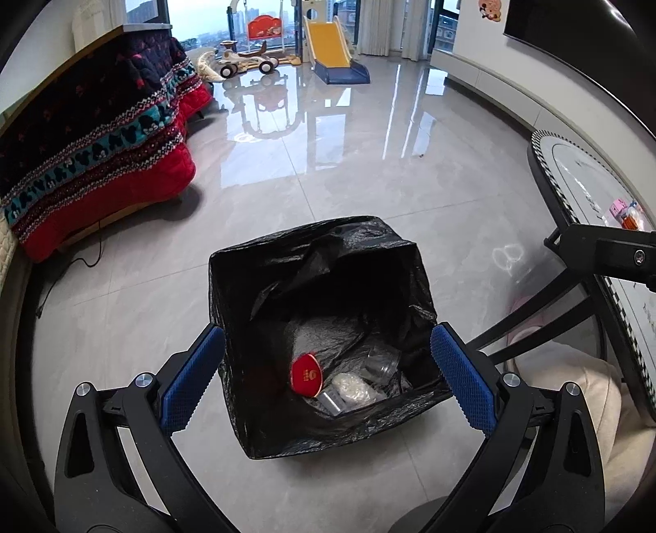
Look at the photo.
camera range to pixel [231, 146] - 99.4cm
pixel [511, 247] range from camera - 71.4cm
excess range of pixel [385, 135] relative to pixel [292, 450] - 82.5cm
viewer distance to pixel [275, 102] - 131.7cm
pixel [253, 449] compared to pixel [261, 62], nearer - Pixel [253, 449]
direct distance pixel [253, 449]–pixel [261, 62] - 251.8cm
